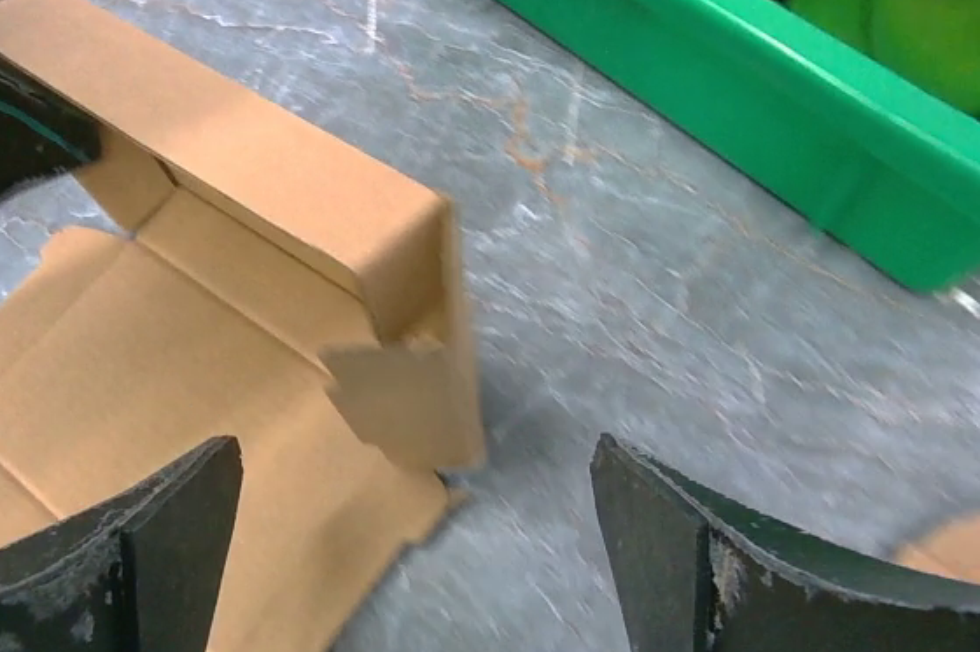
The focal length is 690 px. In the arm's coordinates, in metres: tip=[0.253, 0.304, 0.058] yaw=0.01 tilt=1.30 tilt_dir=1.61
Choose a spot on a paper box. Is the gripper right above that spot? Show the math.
Paper box: pixel (147, 369)
Where the gripper would land: (430, 498)
Gap right in the image ≈ -0.089 m
Gap up in the image ≈ 0.044 m
Image right, in the arm's axes = (cos(yaw), sin(yaw)) = (cos(0.01), sin(0.01)) = (1.000, 0.010)
Image up, in the arm's axes = (-sin(yaw), cos(yaw)) = (-0.010, 1.000)
Move = gap right · image right + gap up · image up = -0.089 · (1.000, 0.010) + 0.044 · (-0.010, 1.000) = (-0.089, 0.043) m
Target = tip + move = (0.253, 0.304) + (-0.089, 0.043) = (0.164, 0.347) m
Distance to move = √((-0.089)² + 0.043²) = 0.099 m
Lined up (within 0.02 m)? 0.099 ≥ 0.02, so no
